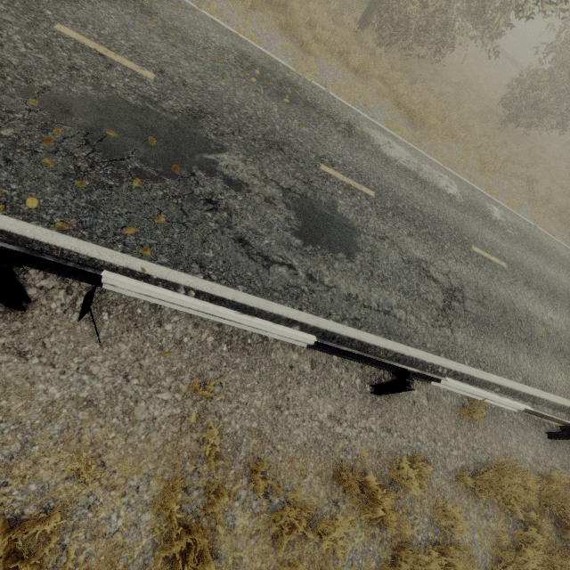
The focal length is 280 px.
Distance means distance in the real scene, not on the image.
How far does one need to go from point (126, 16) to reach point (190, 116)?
102 inches

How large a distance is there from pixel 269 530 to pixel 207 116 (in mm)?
6494

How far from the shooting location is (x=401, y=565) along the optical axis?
11.3ft

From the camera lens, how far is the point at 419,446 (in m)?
4.75

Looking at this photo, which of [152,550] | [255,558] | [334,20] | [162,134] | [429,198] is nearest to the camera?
[152,550]

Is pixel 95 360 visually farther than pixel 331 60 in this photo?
No

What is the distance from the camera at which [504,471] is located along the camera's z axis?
4.75 metres

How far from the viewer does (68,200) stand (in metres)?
3.66

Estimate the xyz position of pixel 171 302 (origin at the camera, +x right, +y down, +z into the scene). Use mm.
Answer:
(-1251, 191, 3139)

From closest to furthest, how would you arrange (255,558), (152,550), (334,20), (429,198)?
(152,550) → (255,558) → (429,198) → (334,20)

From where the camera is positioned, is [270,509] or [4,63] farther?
[4,63]

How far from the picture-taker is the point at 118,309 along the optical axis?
11.7 feet

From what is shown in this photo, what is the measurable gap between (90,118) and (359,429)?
244 inches

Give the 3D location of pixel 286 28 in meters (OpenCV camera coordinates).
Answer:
(0.04, -8.10, 8.98)

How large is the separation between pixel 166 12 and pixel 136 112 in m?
3.58

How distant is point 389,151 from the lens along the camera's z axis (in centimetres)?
829

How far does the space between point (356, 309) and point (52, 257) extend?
433 cm

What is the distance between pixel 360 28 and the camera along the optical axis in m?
11.5

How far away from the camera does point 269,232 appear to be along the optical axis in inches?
193

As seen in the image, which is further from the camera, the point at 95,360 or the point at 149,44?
the point at 149,44

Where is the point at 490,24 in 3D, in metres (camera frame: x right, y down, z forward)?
(8.28, -10.50, 11.49)

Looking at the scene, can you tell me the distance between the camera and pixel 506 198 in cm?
1171

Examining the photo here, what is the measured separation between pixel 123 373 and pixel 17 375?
948 millimetres
